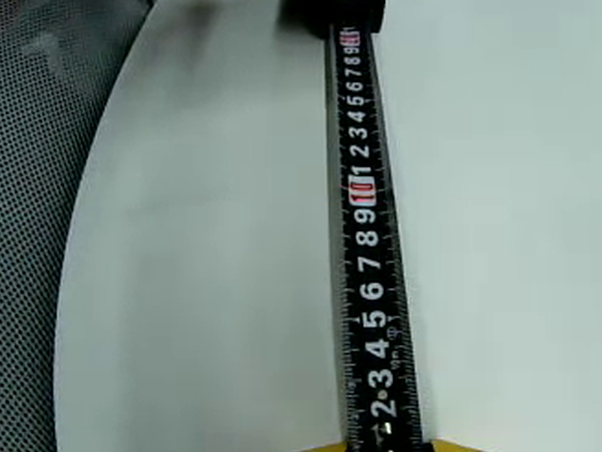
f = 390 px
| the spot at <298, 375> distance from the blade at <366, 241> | 6 cm |
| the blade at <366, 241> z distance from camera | 13 cm |
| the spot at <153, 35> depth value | 27 cm |
